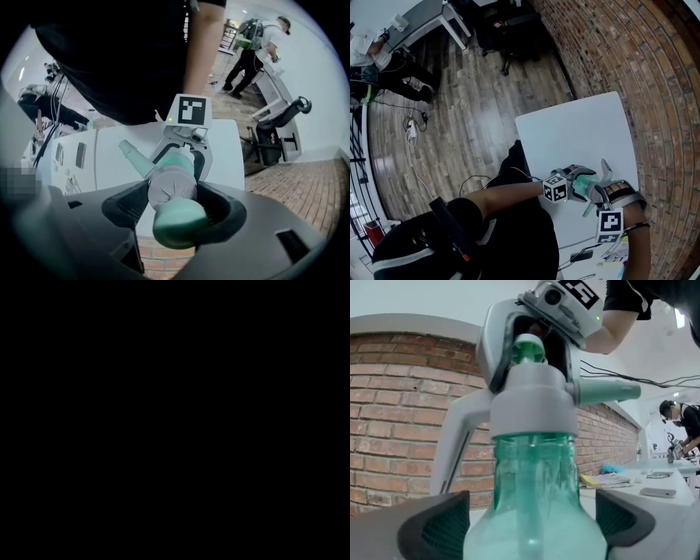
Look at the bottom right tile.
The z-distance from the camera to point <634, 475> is 57.9 cm.
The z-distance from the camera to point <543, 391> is 6.8 cm.
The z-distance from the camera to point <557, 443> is 5.9 cm.
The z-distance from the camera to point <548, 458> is 5.7 cm.
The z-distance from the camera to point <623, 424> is 143.9 cm.
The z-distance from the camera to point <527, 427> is 6.3 cm.
